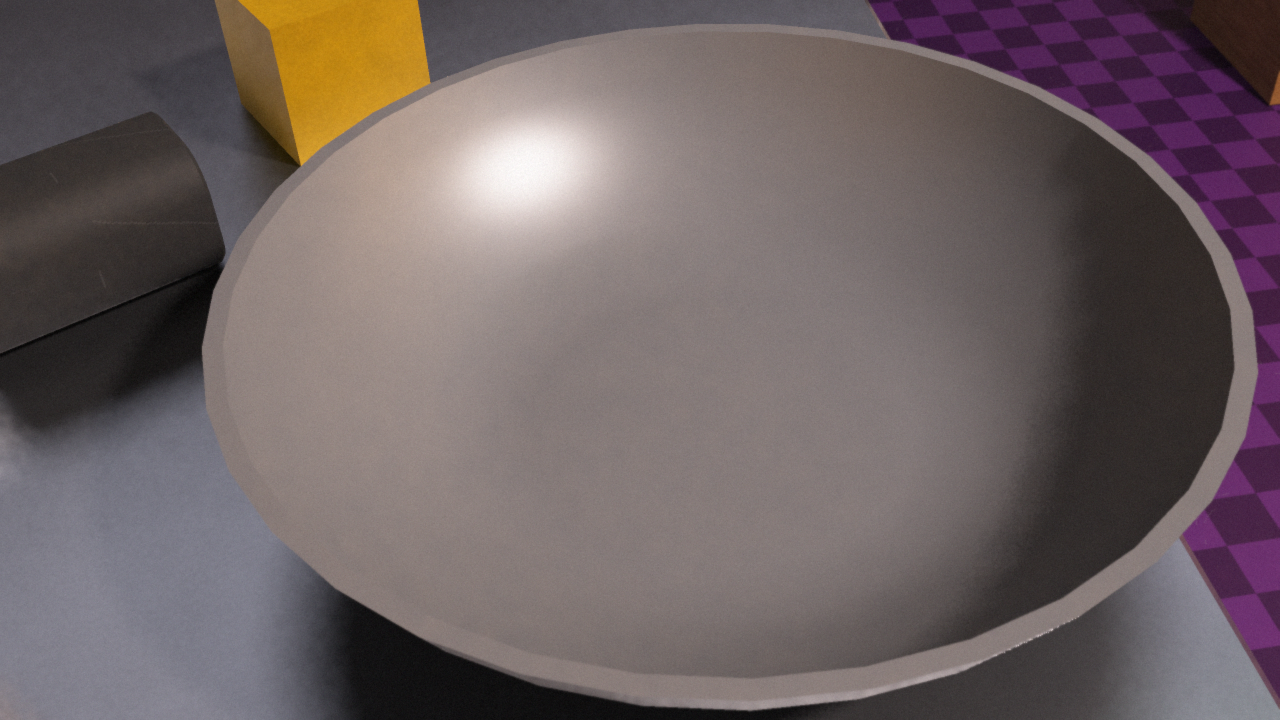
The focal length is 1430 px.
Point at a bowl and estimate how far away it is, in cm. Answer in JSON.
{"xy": [729, 364], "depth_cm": 24.5}
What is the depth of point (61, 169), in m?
0.256
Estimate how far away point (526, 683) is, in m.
0.202
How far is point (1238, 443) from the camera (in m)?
0.184
